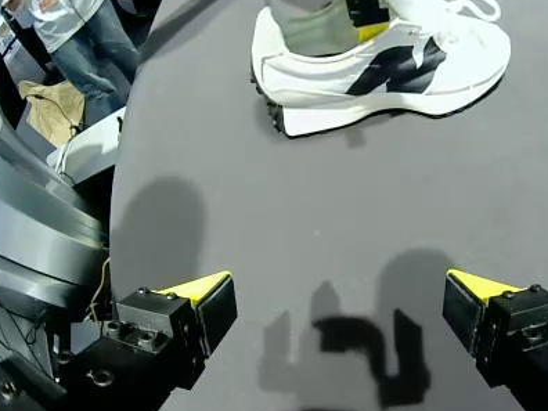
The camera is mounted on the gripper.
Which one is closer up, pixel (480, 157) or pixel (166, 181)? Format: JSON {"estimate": "pixel (480, 157)"}
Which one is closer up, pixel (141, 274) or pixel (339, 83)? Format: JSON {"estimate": "pixel (339, 83)"}
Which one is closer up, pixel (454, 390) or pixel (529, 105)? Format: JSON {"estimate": "pixel (454, 390)"}
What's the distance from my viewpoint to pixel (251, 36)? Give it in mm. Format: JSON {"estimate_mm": 399}
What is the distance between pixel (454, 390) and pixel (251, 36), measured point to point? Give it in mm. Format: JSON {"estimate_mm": 505}
